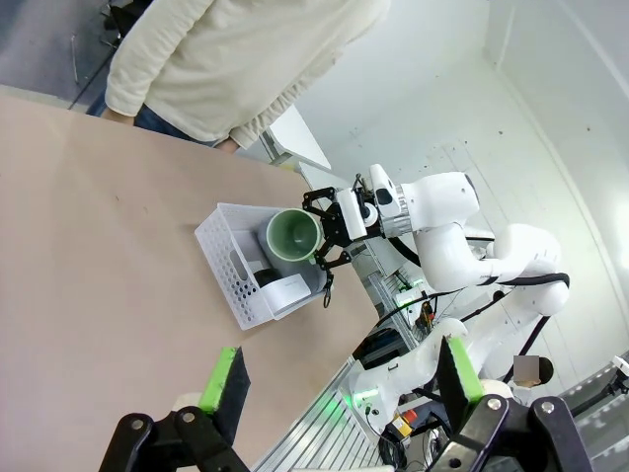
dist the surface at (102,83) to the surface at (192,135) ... 4 ft
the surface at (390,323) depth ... 7 ft
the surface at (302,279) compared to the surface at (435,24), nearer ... The surface at (302,279)
